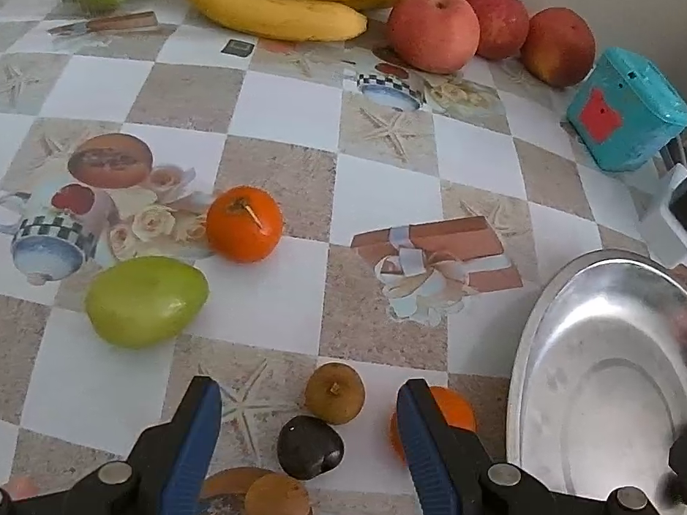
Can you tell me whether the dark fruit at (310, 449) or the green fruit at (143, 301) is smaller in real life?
dark fruit
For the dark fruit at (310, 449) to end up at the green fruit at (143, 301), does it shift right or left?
left
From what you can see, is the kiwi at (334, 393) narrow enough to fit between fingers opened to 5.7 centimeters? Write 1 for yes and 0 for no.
1
